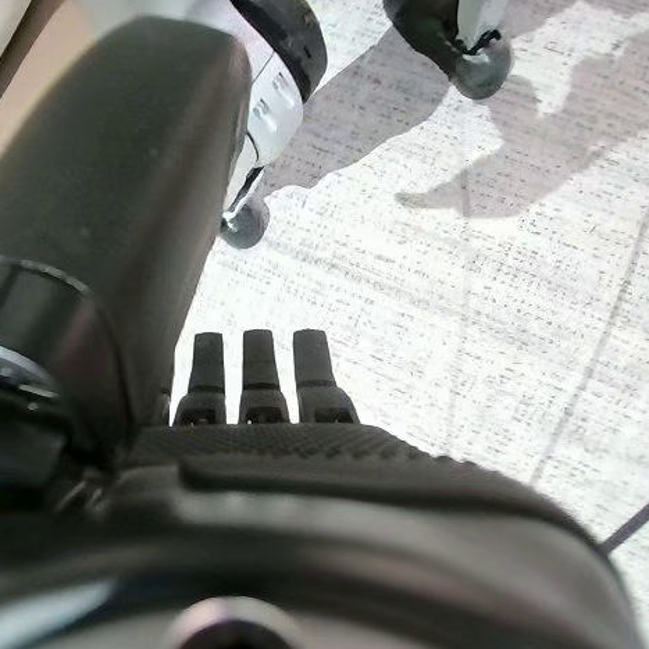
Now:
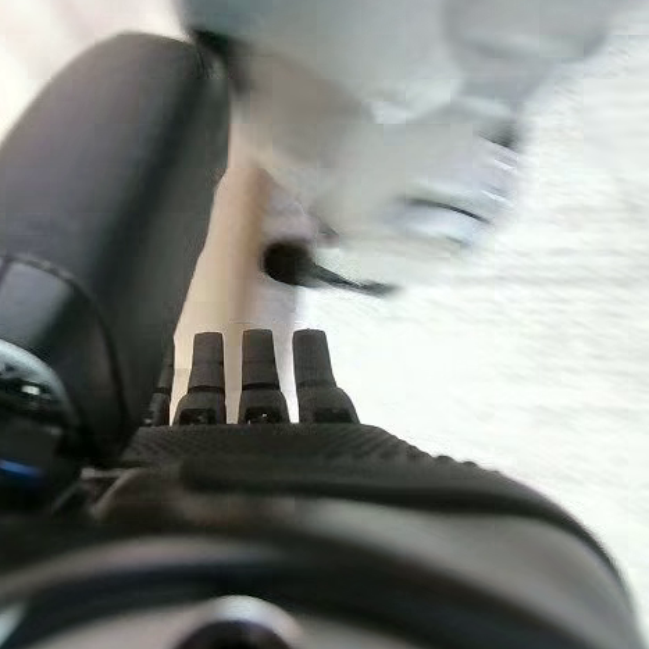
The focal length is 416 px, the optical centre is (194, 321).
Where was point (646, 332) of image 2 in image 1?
[424, 355]
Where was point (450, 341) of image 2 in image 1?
[276, 308]
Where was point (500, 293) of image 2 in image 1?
[330, 282]
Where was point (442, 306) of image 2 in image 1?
[282, 276]
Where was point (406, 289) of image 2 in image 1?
[260, 250]
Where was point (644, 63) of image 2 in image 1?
[528, 128]
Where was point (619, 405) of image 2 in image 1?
[378, 406]
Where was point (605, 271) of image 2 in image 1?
[415, 294]
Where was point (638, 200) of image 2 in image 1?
[467, 245]
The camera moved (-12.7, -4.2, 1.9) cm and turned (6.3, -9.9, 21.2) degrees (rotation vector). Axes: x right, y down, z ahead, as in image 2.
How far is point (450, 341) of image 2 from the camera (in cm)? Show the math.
Same point in image 1: (276, 308)
Lens distortion: small
With the camera's turn undone = (276, 308) rotated by (-6.3, 9.9, -21.2) degrees = (350, 310)
Shift in x = 350 − 450 = -100 px
Pixels from centre = 350 − 194 = 156 px
Depth = (focal length × move right − pixels from centre × move ahead) / shift = (416 × (-12.7) − 156 × 1.9) / (-100) = (-5283.2 − 296.4) / (-100) = -5579.6 / (-100) = 55.8 cm
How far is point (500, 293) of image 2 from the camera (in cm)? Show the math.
Same point in image 1: (330, 282)
Lens distortion: small
With the camera's turn undone = (330, 282) rotated by (-6.3, 9.9, -21.2) degrees = (395, 263)
Shift in x = 395 − 500 = -105 px
Pixels from centre = 395 − 194 = 201 px
Depth = (focal length × move right − pixels from centre × move ahead) / shift = (416 × (-12.7) − 201 × 1.9) / (-105) = (-5283.2 − 381.9) / (-105) = -5665.1 / (-105) = 54.0 cm
